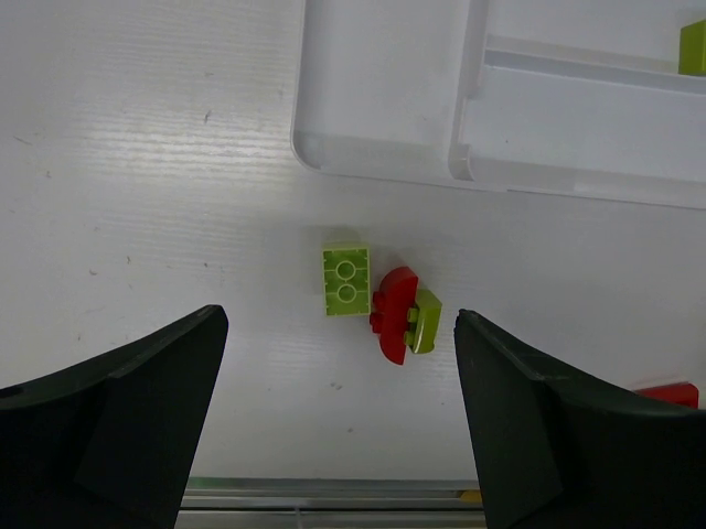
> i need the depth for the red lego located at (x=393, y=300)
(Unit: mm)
The camera is 286 millimetres from the red lego located at (x=393, y=300).
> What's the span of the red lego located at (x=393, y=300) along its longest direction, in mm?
Maybe 60 millimetres.
